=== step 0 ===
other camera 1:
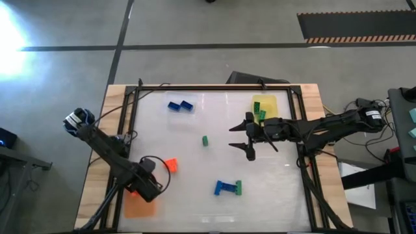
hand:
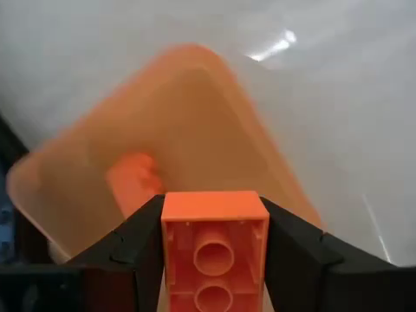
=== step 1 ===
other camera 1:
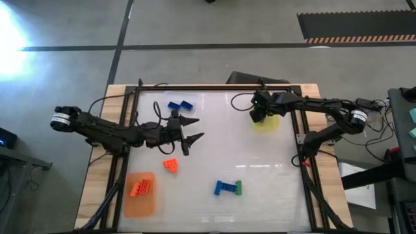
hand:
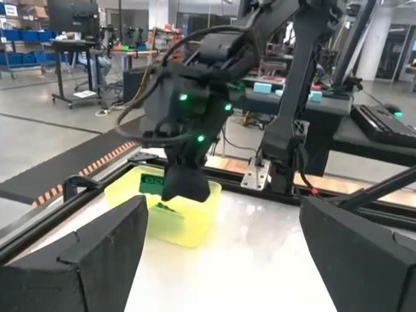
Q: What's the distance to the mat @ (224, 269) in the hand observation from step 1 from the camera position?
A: 42.2 cm.
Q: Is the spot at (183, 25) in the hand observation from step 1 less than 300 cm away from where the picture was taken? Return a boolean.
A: false
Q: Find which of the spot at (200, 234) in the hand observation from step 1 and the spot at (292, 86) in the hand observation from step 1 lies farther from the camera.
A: The spot at (292, 86) in the hand observation from step 1 is deeper.
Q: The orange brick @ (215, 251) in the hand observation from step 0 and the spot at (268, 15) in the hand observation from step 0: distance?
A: Around 13.9 cm, point to point.
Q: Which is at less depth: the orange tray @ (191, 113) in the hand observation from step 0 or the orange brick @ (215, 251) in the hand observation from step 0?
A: The closer one is the orange brick.
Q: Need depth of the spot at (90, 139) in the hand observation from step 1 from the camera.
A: About 293.8 cm from the camera.
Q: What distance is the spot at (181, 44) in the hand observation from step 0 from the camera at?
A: I'd say 17.1 cm.
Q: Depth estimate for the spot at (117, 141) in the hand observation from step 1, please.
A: Its depth is about 293.0 cm.
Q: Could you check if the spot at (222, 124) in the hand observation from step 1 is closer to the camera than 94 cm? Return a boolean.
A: true
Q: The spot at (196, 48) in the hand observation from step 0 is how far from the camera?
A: Roughly 17.2 cm.
